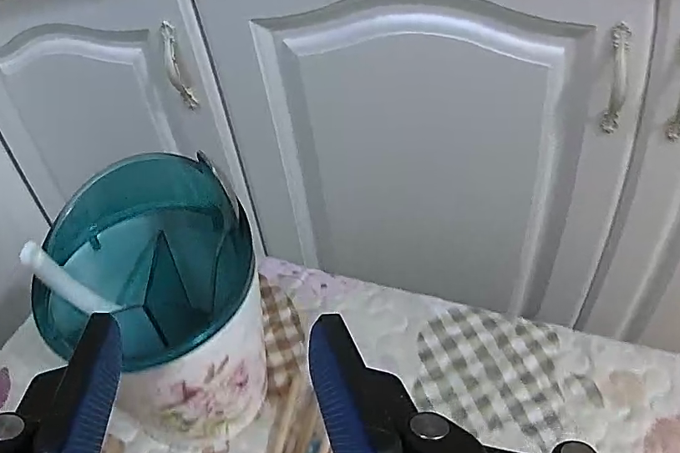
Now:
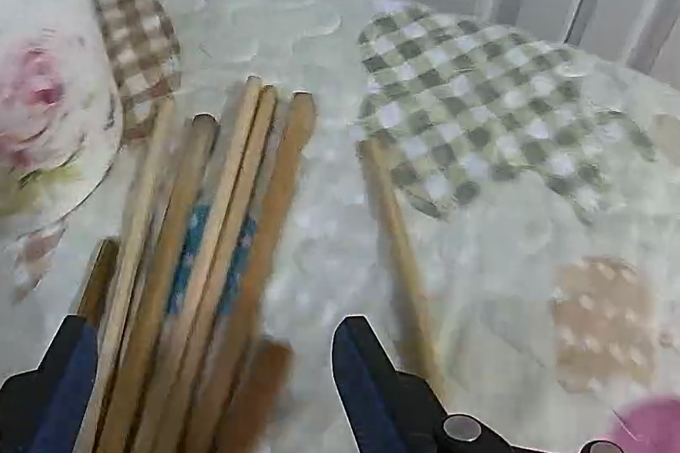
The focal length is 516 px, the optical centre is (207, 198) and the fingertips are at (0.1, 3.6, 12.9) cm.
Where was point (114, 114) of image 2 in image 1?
[264, 382]
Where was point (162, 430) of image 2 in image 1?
out of view
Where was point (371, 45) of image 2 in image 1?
[425, 341]
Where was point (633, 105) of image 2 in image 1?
[594, 368]
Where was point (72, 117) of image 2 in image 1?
[248, 391]
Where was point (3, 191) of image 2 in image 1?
[203, 428]
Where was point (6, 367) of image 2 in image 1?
out of view
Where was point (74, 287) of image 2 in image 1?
out of view
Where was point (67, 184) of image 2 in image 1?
[235, 424]
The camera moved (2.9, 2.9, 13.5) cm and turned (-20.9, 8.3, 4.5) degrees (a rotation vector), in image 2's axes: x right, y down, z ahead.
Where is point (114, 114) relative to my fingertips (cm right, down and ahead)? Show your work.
Same point in image 1: (264, 382)
Lens distortion: too large to triangulate
Depth: about 19.2 cm
Right of the camera = (x - centre x) * depth / focal length = (114 - 207) * 19.2 / 516 = -3.5 cm
Down from the camera = (y - centre y) * depth / focal length = (114 - 198) * 19.2 / 516 = -3.1 cm
Offset = (right, down, depth) - fingertips = (-3.5, -3.1, 19.2) - (0.1, 3.6, 12.9) = (-3.6, -6.7, 6.3) cm
If I closed now, would that point be between the fingertips? no
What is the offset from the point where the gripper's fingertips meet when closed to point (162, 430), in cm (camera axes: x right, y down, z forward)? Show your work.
Same point in image 1: out of view, so can't triangulate
Depth: about 14.1 cm
Right of the camera: about -1.3 cm
Down from the camera: about 6.8 cm
Offset = (right, down, depth) - fingertips = (-1.3, 6.8, 14.1) - (0.1, 3.6, 12.9) = (-1.4, 3.2, 1.2) cm
If I closed now, would that point be between the fingertips? no
